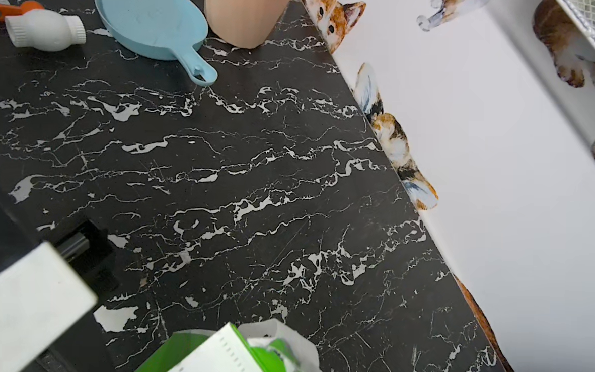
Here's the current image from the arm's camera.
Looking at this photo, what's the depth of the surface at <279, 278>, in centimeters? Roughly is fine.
approximately 41 centimeters

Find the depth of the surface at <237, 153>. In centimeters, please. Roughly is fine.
approximately 47 centimeters

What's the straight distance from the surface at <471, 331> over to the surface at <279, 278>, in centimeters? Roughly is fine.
approximately 33 centimeters

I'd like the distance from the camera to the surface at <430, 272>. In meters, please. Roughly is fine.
approximately 0.52 meters

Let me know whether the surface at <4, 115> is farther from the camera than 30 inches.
nope

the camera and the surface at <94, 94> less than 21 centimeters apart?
nope

